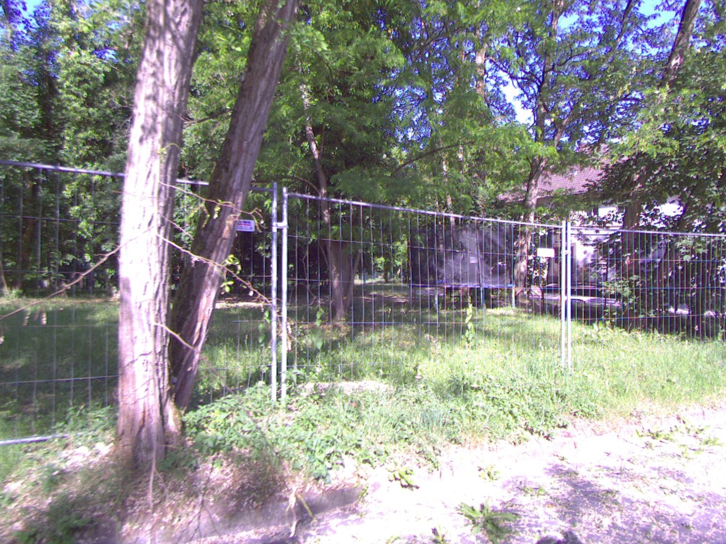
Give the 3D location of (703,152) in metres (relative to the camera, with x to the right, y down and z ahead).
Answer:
(5.69, -1.94, 8.36)

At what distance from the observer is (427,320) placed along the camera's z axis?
11.6 metres

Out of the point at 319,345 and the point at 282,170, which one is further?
the point at 282,170

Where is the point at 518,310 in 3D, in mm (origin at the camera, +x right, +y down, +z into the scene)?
(4420, 1049, 14157)

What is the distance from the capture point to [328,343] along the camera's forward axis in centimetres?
799

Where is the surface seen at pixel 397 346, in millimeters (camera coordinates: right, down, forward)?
(558, 1162, 8121)

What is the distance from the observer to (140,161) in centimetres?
260

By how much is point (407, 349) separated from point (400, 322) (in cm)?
343

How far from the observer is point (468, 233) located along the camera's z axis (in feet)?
50.4

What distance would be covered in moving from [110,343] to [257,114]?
5667 millimetres

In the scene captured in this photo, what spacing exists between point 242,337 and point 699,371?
21.9 ft

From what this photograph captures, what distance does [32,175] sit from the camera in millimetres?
21241

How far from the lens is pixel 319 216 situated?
1090cm

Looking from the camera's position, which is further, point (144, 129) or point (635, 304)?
point (635, 304)

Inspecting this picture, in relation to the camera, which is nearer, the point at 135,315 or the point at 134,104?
the point at 134,104

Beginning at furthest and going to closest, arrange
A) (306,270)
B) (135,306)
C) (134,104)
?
(306,270)
(135,306)
(134,104)

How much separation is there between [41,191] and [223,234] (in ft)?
69.8

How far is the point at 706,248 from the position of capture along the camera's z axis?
996 centimetres

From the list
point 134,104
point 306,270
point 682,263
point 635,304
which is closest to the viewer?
point 134,104

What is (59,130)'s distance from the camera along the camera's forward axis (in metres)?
22.3

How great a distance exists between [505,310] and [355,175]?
656 cm

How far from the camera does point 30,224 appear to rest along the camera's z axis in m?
21.0

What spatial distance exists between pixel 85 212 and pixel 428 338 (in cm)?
1705
